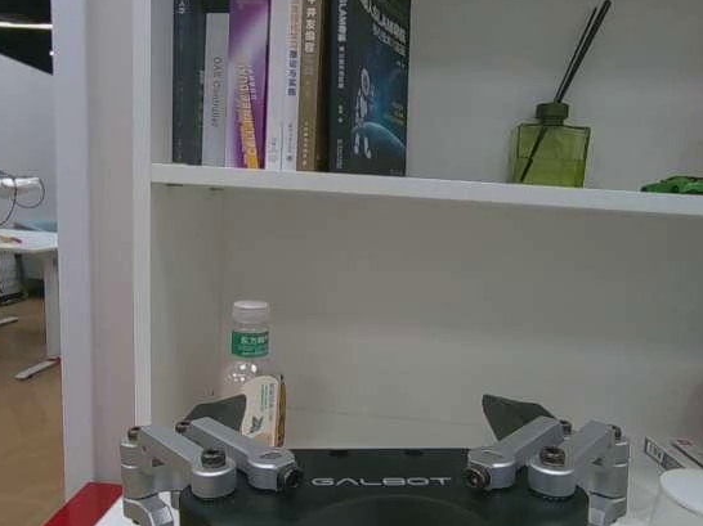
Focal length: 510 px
**The spot at (229,70) or the spot at (501,109), which one's closer? Reply in plain English.**
In the comparison between the spot at (501,109) and the spot at (229,70), the closer to the camera is the spot at (229,70).

**The spot at (540,346) or the spot at (312,30), which one's closer? Reply in plain English.**
In the comparison between the spot at (312,30) and the spot at (540,346), the closer to the camera is the spot at (312,30).

**The spot at (287,116) or the spot at (515,76), which one's closer? Reply in plain English.**
In the comparison between the spot at (515,76) and the spot at (287,116), the closer to the camera is the spot at (287,116).

**Where along the depth axis is the spot at (520,365), counting from the camera? Reply in plain English.**
The spot at (520,365) is at a depth of 714mm.

**Report the point-to-point distance between the spot at (515,76) and the spot at (312,30). Reply in plain English.**
The Euclidean distance from the spot at (515,76) to the spot at (312,30) measures 306mm.

